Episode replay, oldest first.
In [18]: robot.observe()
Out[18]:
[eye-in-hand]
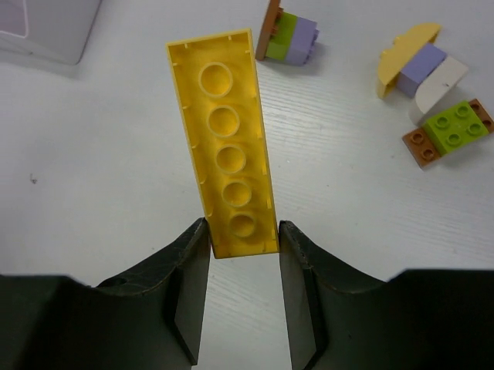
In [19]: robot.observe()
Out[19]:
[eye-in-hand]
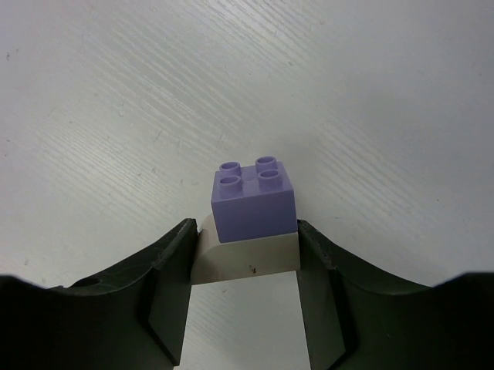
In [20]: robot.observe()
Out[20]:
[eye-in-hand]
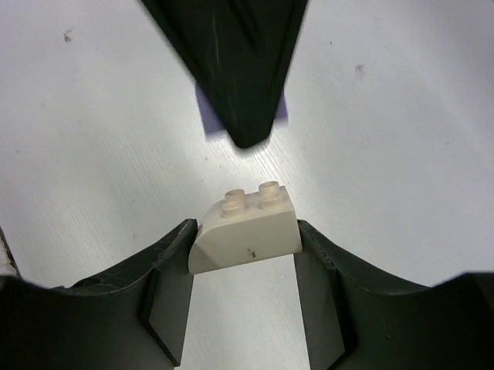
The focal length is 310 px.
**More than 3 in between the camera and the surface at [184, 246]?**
yes

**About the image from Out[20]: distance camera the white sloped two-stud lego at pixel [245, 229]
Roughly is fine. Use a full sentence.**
The white sloped two-stud lego at pixel [245, 229] has a depth from the camera of 5 in.

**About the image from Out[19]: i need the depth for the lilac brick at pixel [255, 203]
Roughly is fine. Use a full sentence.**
Seen from the camera, the lilac brick at pixel [255, 203] lies at a depth of 4 in.

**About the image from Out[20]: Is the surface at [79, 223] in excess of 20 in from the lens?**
no

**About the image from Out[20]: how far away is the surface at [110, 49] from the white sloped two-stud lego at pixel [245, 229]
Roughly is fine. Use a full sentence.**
The white sloped two-stud lego at pixel [245, 229] and the surface at [110, 49] are 13 in apart.

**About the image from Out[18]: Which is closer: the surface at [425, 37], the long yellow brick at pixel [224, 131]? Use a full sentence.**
Of the surface at [425, 37] and the long yellow brick at pixel [224, 131], the camera is closer to the long yellow brick at pixel [224, 131].

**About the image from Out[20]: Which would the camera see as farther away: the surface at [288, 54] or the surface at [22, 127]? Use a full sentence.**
From the camera's viewpoint, the farther of the surface at [288, 54] and the surface at [22, 127] is the surface at [22, 127].

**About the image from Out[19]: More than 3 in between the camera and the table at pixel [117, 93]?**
yes

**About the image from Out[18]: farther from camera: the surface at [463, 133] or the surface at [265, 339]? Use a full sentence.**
Given the surface at [463, 133] and the surface at [265, 339], the farther one from the lens is the surface at [265, 339].

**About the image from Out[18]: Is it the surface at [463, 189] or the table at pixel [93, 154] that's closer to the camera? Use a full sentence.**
Of the surface at [463, 189] and the table at pixel [93, 154], the one in front from the camera's view is the surface at [463, 189].

